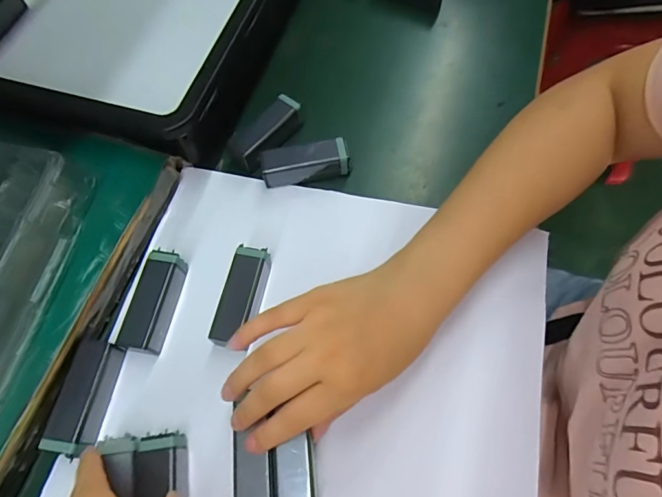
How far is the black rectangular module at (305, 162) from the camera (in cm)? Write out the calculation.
Edges: (261, 171), (349, 156)
Actual size ≈ 7.8 cm
Size in the image = sqrt((349 - 261)^2 + (171 - 156)^2) = 89 px
Focal length ≈ 440 px
Distance = focal length * actual size / size in the image = 440 * 7.8 / 89 = 38.6 cm
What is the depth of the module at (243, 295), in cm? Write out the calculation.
Edges: (257, 248), (225, 346)
Actual size ≈ 8.1 cm
Size in the image = sqrt((257 - 225)^2 + (346 - 248)^2) = 103 px
Distance = focal length * actual size / size in the image = 440 * 8.1 / 103 = 34.6 cm
